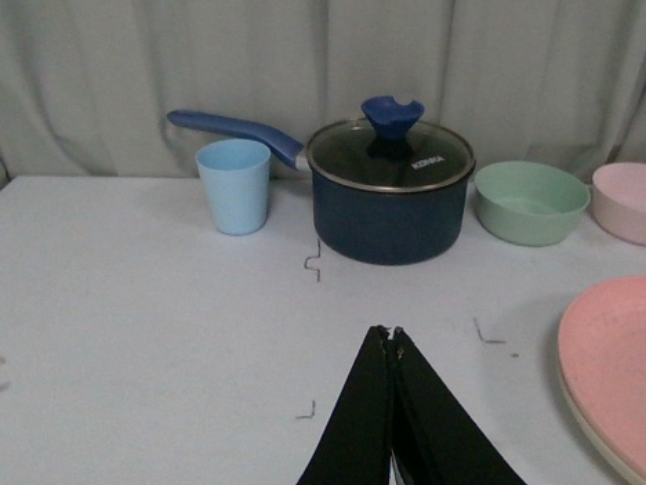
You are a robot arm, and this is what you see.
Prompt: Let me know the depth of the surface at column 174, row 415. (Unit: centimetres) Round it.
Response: 40 cm.

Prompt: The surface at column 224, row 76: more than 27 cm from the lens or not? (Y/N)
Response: Y.

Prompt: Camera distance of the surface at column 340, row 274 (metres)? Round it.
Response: 0.54 m.

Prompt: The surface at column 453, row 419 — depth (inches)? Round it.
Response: 3 in.

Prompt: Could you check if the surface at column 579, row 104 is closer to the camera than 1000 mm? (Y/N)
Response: Y.

